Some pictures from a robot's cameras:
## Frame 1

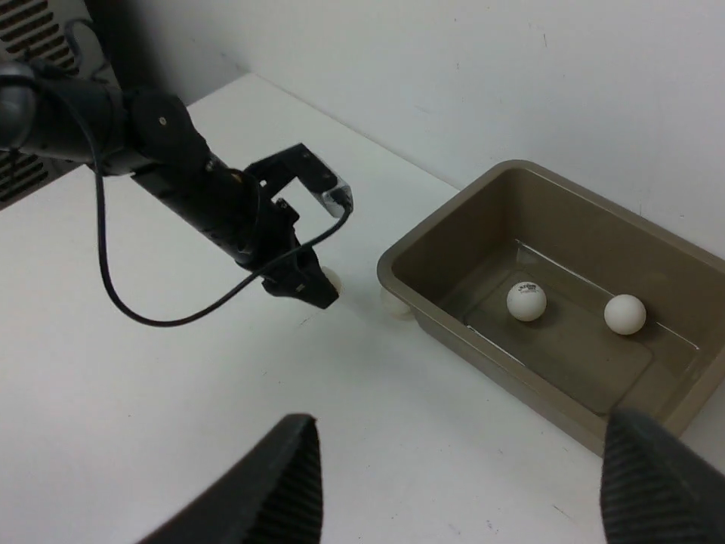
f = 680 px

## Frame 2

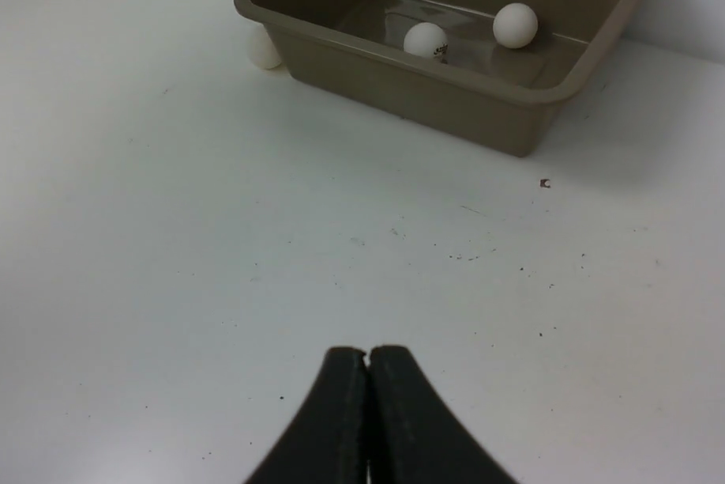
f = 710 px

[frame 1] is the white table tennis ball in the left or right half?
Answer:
right
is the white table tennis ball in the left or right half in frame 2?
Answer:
right
